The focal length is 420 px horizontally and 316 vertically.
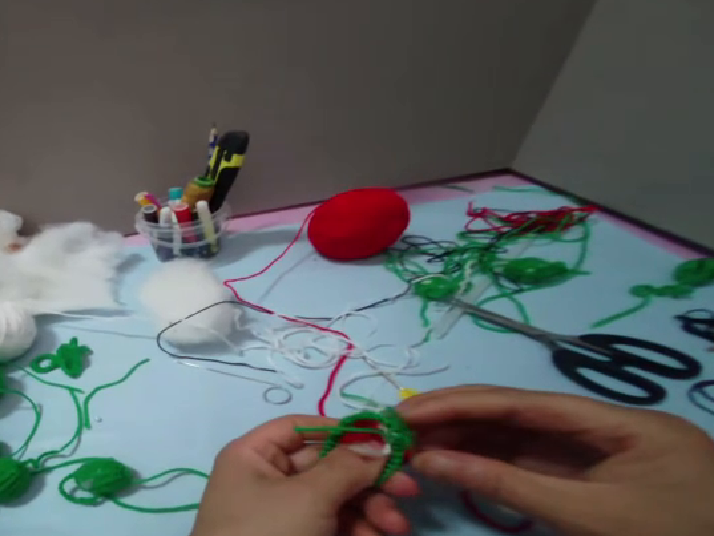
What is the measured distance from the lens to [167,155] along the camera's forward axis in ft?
3.258

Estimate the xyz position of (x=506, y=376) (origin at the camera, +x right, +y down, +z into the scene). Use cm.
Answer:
(8.9, 9.7, 34.6)

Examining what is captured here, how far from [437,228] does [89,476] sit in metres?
0.456

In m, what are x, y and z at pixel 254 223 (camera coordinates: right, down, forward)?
(-0.112, -0.077, 0.539)

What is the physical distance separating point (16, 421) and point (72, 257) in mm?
241

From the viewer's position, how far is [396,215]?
0.459m

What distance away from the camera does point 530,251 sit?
50.9cm

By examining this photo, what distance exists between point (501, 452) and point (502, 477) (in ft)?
0.150

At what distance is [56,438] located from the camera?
0.225 meters

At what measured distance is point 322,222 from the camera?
1.519 ft

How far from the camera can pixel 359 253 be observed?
1.523ft

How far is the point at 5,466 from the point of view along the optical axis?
17.7 cm

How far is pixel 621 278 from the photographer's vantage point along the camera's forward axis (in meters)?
0.473

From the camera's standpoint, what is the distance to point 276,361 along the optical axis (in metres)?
0.329

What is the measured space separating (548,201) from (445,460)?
458mm

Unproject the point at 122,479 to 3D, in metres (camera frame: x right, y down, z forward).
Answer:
(-0.119, 0.163, 0.199)
